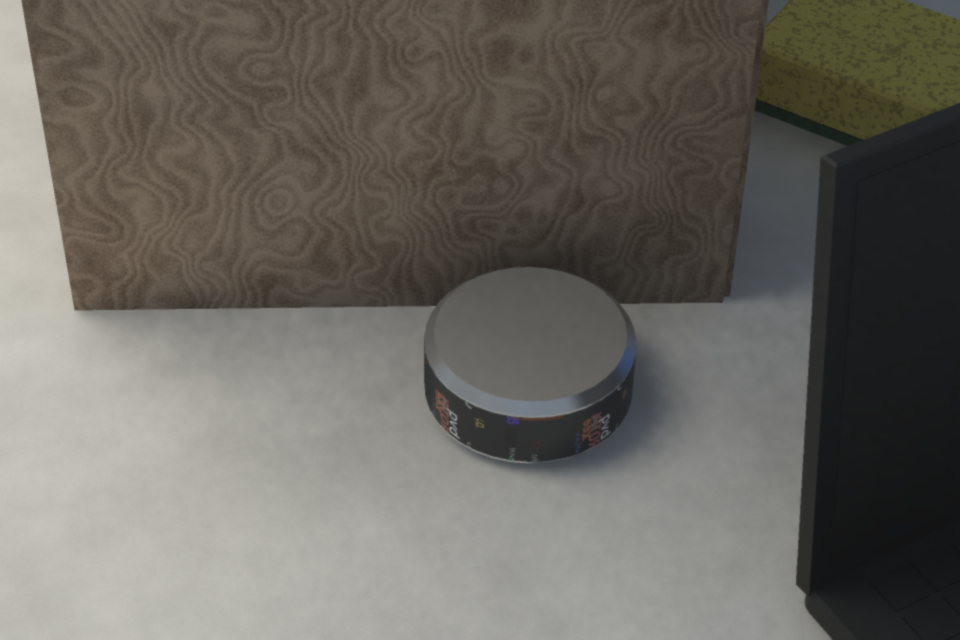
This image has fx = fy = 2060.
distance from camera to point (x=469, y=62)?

Looking through the camera, point (x=469, y=62) is about 31.2 inches away.

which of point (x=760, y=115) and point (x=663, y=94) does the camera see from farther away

Of point (x=760, y=115) and point (x=663, y=94), the one with the larger depth is point (x=760, y=115).

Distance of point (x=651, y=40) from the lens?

The distance between the lens and point (x=651, y=40) is 31.0 inches.

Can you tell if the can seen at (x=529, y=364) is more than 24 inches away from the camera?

Yes

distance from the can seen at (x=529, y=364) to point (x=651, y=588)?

distance from the can seen at (x=529, y=364) to point (x=651, y=588) is roughly 4.0 inches

